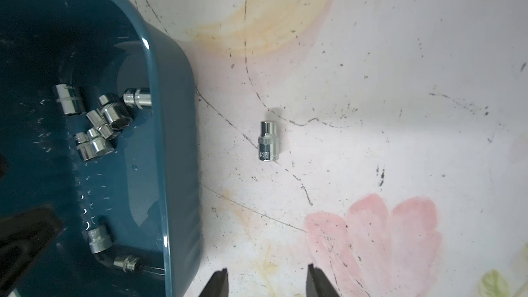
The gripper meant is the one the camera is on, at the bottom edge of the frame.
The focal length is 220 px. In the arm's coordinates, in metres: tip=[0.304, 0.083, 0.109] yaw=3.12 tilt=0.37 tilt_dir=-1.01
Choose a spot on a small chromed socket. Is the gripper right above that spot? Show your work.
Small chromed socket: pixel (269, 139)
Where the gripper would land: (289, 202)
Gap right in the image: about -0.015 m
Gap up in the image: about 0.052 m
Image right, in the arm's axes = (cos(yaw), sin(yaw)) = (cos(3.12), sin(3.12)) = (-1.000, 0.022)
Image up, in the arm's axes = (-sin(yaw), cos(yaw)) = (-0.022, -1.000)
Move = gap right * image right + gap up * image up = -0.015 * (-1.000, 0.022) + 0.052 * (-0.022, -1.000) = (0.014, -0.052) m
Goal = tip + move = (0.304, 0.083) + (0.014, -0.052) = (0.318, 0.031) m
Length of the move = sqrt(0.014^2 + (-0.052)^2) = 0.054 m
Lined up (within 0.02 m)? 0.054 >= 0.02, so no
